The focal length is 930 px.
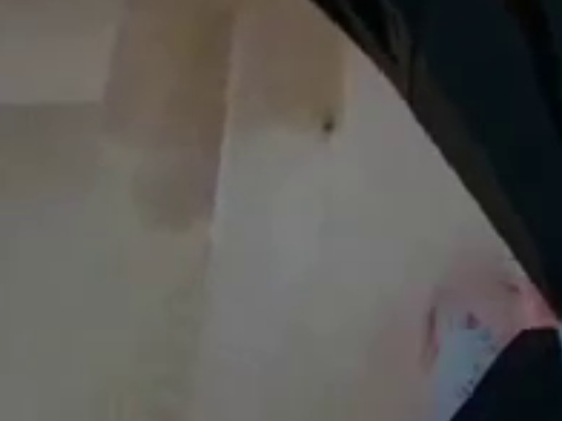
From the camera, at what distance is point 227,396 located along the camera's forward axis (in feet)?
0.959

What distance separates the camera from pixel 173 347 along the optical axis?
304 millimetres

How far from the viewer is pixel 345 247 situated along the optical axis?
317mm

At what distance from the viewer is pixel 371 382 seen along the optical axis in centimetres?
28.8

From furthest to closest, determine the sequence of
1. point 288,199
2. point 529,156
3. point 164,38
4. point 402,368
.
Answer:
point 164,38
point 288,199
point 402,368
point 529,156

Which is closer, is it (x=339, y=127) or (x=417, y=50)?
(x=417, y=50)

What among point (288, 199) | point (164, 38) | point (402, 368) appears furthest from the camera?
point (164, 38)

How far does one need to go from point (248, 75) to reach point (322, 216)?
0.071 meters

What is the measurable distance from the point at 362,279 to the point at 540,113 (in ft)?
0.698

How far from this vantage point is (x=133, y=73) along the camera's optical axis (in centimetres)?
37.1

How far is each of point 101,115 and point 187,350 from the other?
0.336 ft

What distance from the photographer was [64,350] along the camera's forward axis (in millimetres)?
308

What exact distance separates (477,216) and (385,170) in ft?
0.123

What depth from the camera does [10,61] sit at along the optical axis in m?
0.379

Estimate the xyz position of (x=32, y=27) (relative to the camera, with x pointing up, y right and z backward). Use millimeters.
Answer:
(70, -91, -389)

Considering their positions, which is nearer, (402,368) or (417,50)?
(417,50)

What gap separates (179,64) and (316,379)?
141mm

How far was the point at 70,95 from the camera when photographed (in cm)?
36.7

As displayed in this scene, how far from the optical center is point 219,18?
38.3 cm

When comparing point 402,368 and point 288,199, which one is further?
point 288,199

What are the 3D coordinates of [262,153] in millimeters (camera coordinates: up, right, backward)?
(20, -5, -343)

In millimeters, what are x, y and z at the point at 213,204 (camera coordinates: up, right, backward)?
(2, -21, -333)

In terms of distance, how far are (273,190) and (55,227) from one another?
0.071 meters
